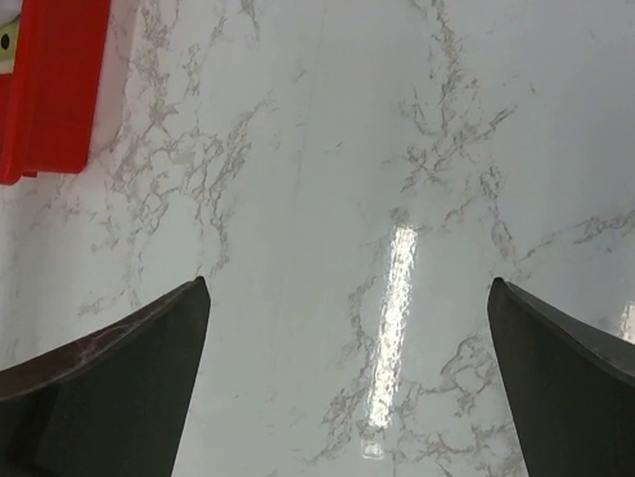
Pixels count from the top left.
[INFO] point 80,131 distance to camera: 18.2 in.
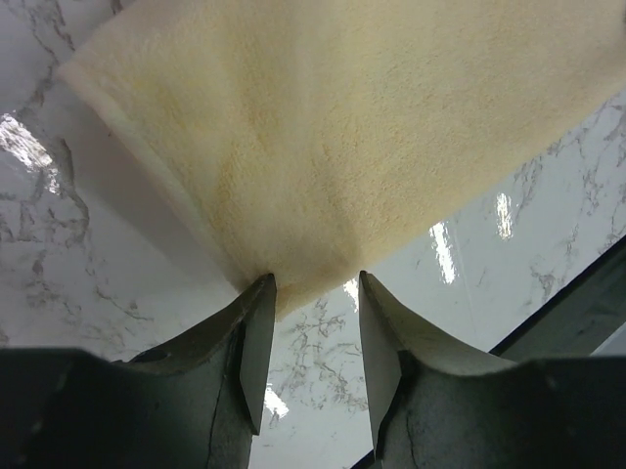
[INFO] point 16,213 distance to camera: 4.4 in.
